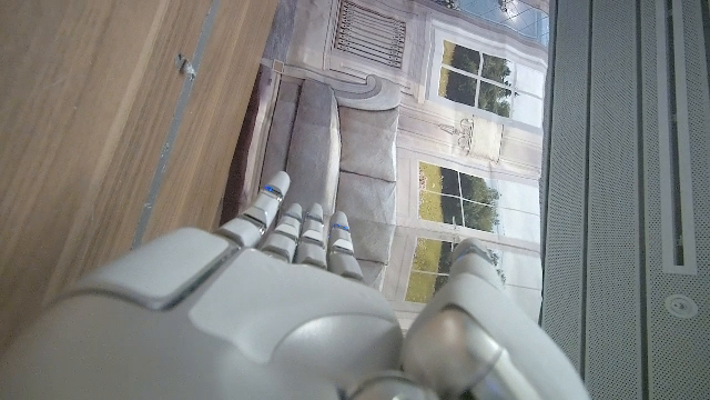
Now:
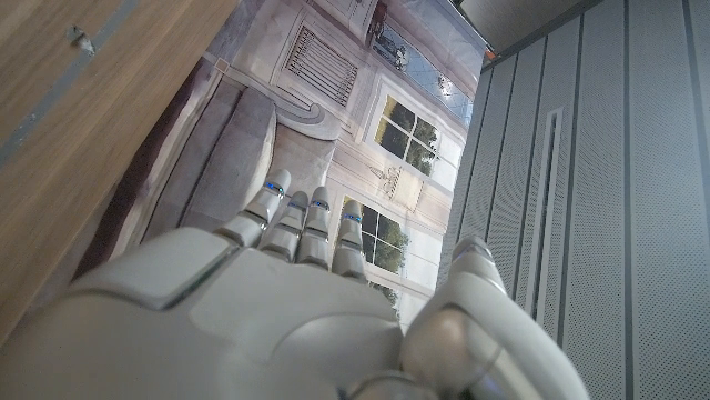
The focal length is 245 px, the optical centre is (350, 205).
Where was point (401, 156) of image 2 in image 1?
[471, 103]
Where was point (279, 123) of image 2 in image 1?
[340, 106]
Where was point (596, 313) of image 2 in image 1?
out of view
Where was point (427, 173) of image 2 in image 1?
[506, 114]
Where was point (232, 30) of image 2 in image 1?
[279, 29]
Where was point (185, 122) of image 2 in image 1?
[261, 129]
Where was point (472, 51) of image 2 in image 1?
out of view
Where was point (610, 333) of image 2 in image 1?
out of view
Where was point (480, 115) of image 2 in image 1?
[551, 32]
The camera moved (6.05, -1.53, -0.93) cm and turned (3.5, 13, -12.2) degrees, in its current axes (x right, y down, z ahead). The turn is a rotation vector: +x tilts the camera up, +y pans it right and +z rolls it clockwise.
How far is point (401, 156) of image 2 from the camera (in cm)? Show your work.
Same point in image 1: (471, 103)
Lens distortion: small, but non-square pixels can throw off triangulation
Depth ≈ 80.0 cm
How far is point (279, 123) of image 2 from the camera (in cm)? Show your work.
Same point in image 1: (340, 106)
Lens distortion: small, but non-square pixels can throw off triangulation
Depth ≈ 61.6 cm
